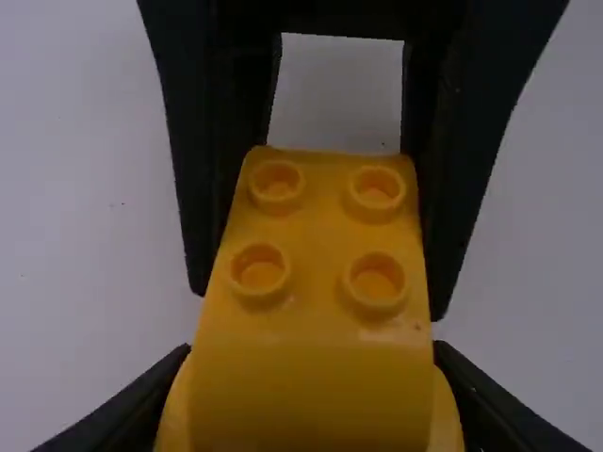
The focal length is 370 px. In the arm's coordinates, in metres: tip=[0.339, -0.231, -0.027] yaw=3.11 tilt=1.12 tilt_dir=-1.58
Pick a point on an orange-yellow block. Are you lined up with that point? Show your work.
Orange-yellow block: at (311, 357)
Spot straight below the gripper: (311, 363)
Error right in the picture ~ 0.002 m
Error up in the picture ~ -0.013 m
Picture right, in the arm's axes = (cos(yaw), sin(yaw)) = (cos(3.11), sin(3.11)) = (-1.000, 0.032)
Picture up, in the arm's axes = (-sin(yaw), cos(yaw)) = (-0.032, -1.000)
Move = error right * picture right + error up * picture up = 0.002 * (-1.000, 0.032) + (-0.013) * (-0.032, -1.000) = (-0.002, 0.013) m
Goal = tip + move = (0.339, -0.231) + (-0.002, 0.013) = (0.337, -0.218) m
Length of the move = sqrt((-0.002)**2 + 0.013**2) = 0.013 m
Lined up (within 0.02 m)? 0.013 < 0.02, so yes
